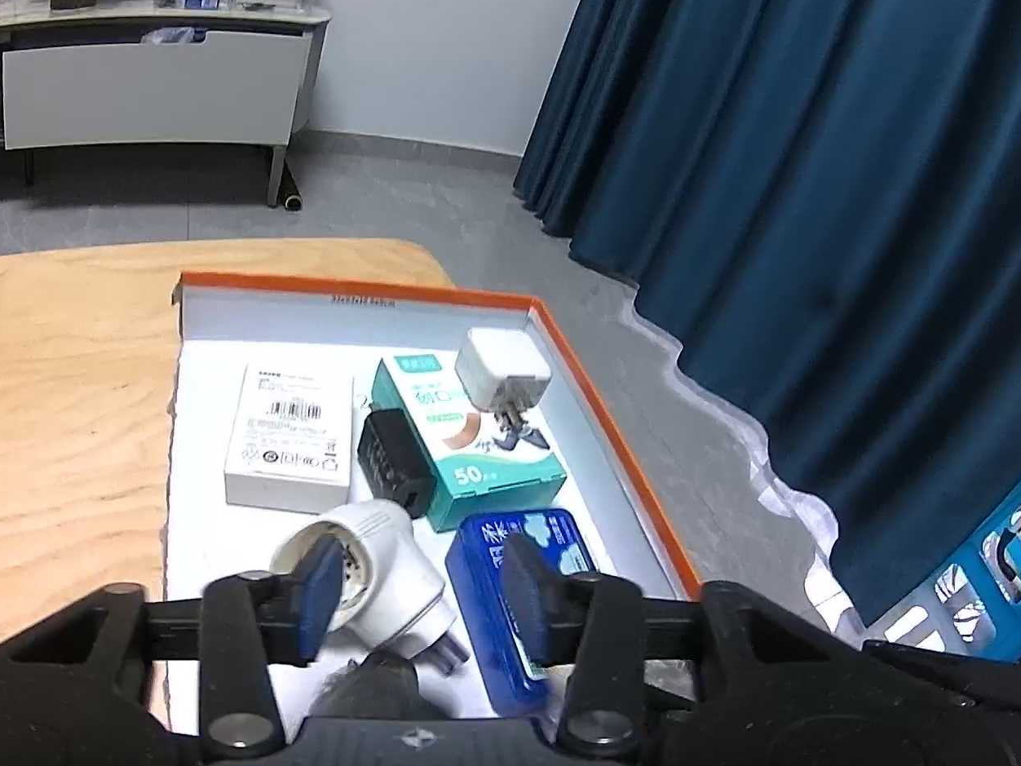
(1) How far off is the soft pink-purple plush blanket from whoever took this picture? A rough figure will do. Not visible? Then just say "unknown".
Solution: unknown
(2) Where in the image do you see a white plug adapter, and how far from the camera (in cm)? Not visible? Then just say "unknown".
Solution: (x=381, y=569), 22 cm
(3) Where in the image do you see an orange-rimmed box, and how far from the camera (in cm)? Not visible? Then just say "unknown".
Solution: (x=578, y=434), 35 cm
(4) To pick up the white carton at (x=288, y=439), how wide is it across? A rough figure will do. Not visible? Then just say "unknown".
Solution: approximately 6 cm
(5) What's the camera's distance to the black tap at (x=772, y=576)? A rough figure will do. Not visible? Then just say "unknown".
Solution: unknown
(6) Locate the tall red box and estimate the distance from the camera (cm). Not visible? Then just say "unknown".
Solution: unknown
